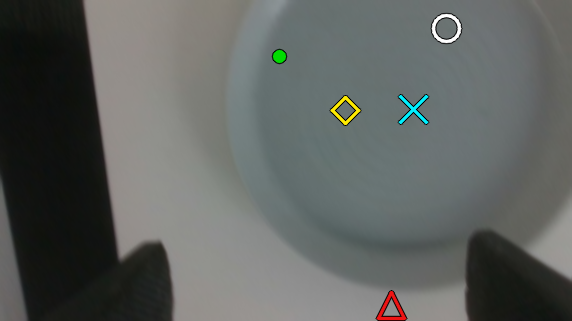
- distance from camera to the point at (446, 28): 24.7 centimetres
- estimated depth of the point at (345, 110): 25.5 centimetres
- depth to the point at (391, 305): 27.2 centimetres
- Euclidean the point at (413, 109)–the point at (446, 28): 4.5 centimetres
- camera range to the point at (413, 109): 25.3 centimetres
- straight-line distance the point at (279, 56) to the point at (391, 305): 15.0 centimetres
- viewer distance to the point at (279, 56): 25.2 centimetres
